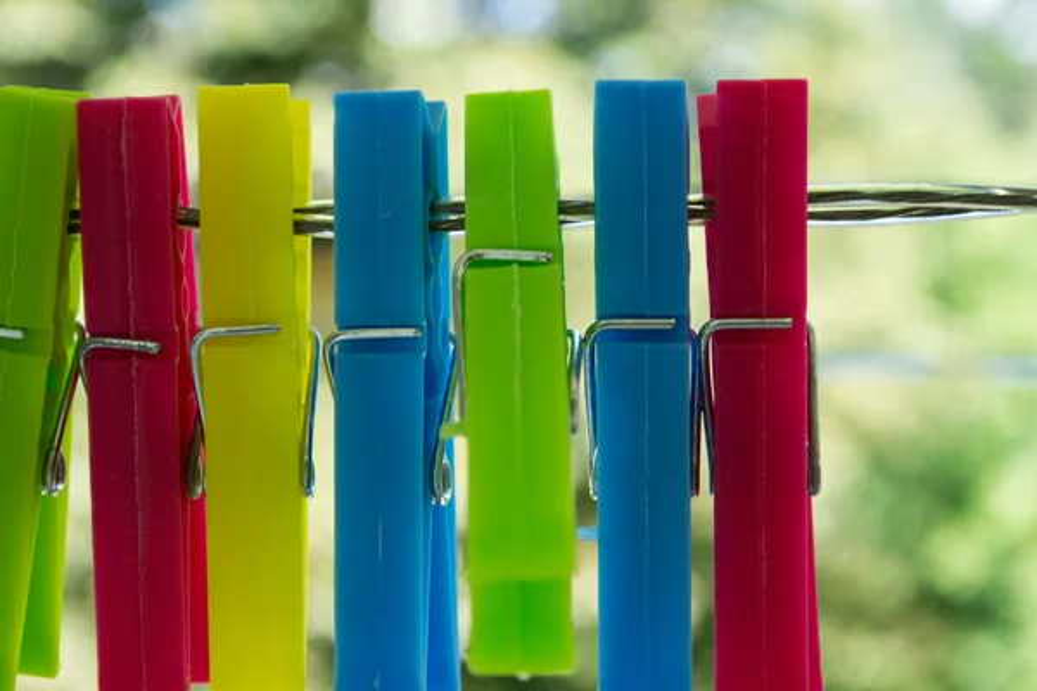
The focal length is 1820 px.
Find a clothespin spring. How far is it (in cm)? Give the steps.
Position in the image: (591, 375)
Endpoints: (591, 498), (628, 318)
Size in the image = sqrt((628 - 591)^2 + (498 - 318)^2) = 184 px
Actual size ≈ 2.3 cm
Distance from the camera = focal length * actual size / size in the image = 1820 * 2.3 / 184 = 22.8 cm
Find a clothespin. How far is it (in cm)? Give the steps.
Position in the image: (514, 387)
Endpoints: (508, 97), (524, 672)
Size in the image = sqrt((524 - 508)^2 + (672 - 97)^2) = 575 px
Actual size ≈ 6.9 cm
Distance from the camera = focal length * actual size / size in the image = 1820 * 6.9 / 575 = 21.8 cm
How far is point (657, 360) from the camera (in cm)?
21.9
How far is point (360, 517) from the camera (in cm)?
22.2
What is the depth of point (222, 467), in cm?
22.5
